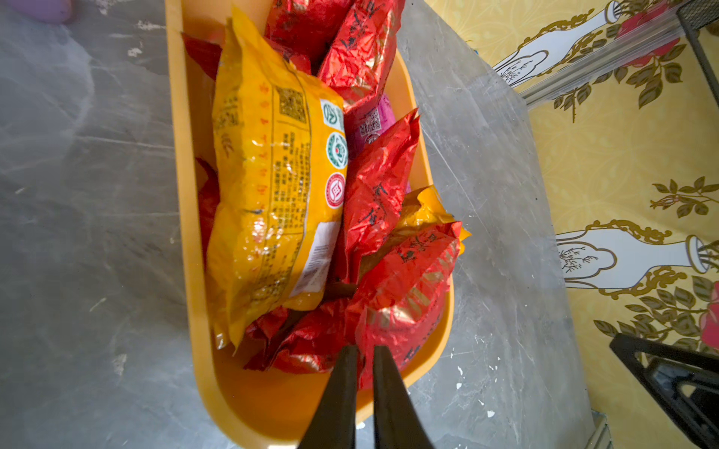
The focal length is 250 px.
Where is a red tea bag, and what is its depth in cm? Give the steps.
Pixel: (378, 173)
Edges: (351, 283), (389, 128)
Size in pixels = sqrt((389 - 351)^2 + (283 - 128)^2) = 160 px
Physical size: about 8.1 cm
Distance from the camera = focal length * physical size / size in pixels = 250 * 8.1 / 160 = 12.7 cm
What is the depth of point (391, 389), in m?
0.071
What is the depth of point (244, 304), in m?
0.097
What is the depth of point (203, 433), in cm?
13.5
